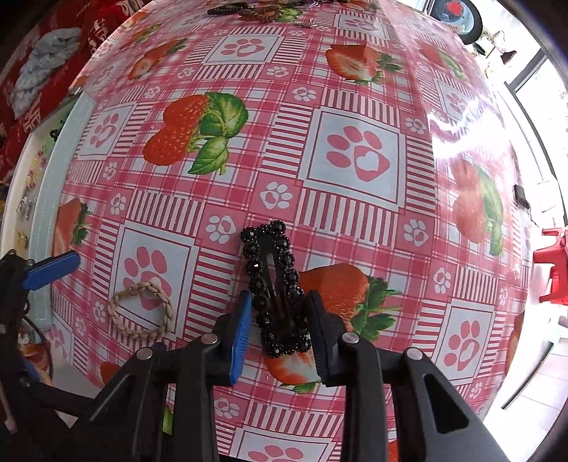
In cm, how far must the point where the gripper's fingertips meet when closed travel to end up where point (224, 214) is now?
6.6

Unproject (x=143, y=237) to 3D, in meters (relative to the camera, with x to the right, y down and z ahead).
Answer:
(-0.098, -0.004, 0.138)

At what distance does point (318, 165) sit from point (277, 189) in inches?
1.30

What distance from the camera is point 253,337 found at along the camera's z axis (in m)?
0.12

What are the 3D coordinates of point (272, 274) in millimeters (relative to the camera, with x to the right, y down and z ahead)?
(-3, 19, 127)

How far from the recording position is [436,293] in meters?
0.12

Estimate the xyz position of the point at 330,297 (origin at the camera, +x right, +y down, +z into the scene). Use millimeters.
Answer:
(31, 33, 126)

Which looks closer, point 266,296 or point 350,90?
point 266,296

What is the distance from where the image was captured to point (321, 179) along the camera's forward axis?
0.447 feet

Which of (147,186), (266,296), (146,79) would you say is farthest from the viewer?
(146,79)

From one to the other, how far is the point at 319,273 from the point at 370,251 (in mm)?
36

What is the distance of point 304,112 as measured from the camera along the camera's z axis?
0.14 meters

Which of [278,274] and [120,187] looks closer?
[278,274]

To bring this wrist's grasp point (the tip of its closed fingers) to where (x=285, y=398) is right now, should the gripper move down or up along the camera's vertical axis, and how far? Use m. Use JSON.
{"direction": "down", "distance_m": 0.066}

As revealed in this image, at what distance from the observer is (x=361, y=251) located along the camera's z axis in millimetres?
129

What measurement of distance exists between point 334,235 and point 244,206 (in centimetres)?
5.9

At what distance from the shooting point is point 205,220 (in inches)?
5.39

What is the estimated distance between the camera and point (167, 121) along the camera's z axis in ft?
0.50

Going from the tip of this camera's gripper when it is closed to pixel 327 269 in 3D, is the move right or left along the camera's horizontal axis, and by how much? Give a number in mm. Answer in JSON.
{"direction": "right", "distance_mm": 29}

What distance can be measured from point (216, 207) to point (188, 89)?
13.2 centimetres

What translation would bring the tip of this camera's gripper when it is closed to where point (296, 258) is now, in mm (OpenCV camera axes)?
(10, -27, 1)

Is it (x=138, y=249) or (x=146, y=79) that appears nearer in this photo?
(x=138, y=249)

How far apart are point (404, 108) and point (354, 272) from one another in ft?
0.50

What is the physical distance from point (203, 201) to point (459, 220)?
192mm

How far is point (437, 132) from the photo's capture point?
0.14 metres

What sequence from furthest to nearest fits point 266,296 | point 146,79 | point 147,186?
point 146,79 > point 147,186 > point 266,296

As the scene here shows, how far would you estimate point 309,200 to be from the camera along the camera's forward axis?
0.14 m
